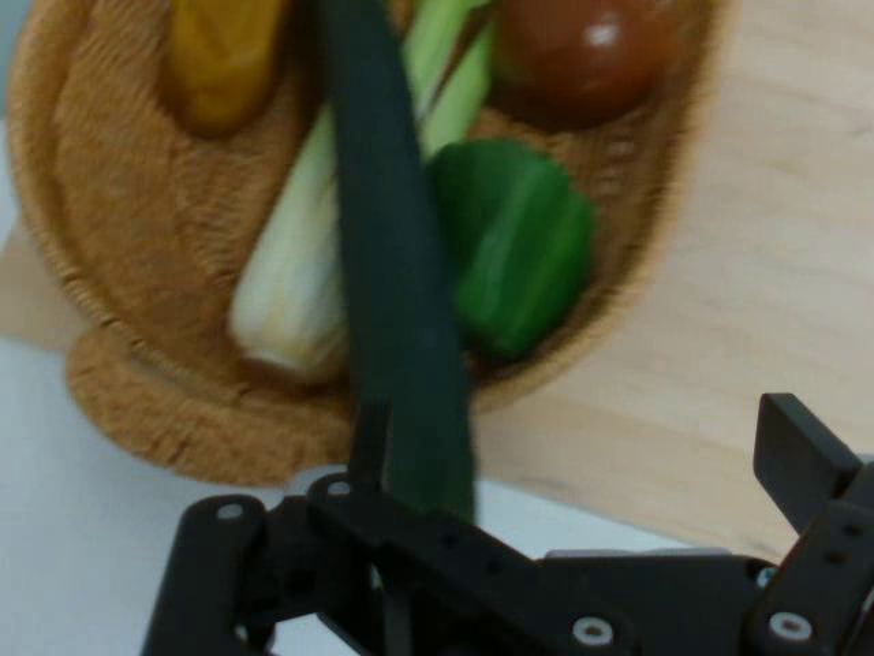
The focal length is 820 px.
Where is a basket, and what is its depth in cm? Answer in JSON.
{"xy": [144, 212], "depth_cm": 37.8}
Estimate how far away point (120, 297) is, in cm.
33.7
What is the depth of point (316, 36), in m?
0.395
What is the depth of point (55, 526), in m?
0.357
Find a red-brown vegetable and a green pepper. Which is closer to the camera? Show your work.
Red-brown vegetable: at (578, 62), depth ≈ 35.8 cm
Green pepper: at (516, 219), depth ≈ 31.7 cm
Comparison: 31.7 < 35.8
Closer to the camera: green pepper
